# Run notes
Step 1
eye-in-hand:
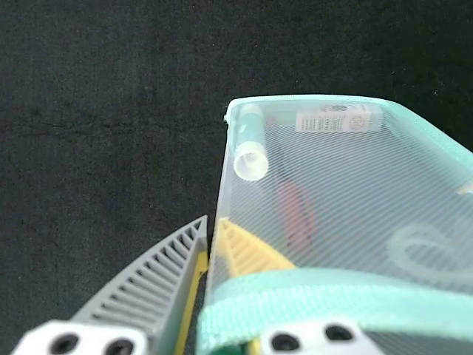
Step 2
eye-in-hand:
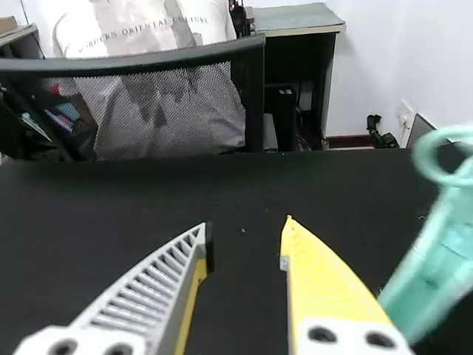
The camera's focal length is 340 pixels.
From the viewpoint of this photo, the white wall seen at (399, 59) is 179.3 centimetres away.
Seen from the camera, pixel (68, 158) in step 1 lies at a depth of 24.7 centimetres.
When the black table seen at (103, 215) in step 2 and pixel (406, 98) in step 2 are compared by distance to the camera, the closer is the black table seen at (103, 215) in step 2.
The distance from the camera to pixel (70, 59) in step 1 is 24.2 centimetres.
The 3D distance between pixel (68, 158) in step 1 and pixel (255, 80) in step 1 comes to 14.7 centimetres.
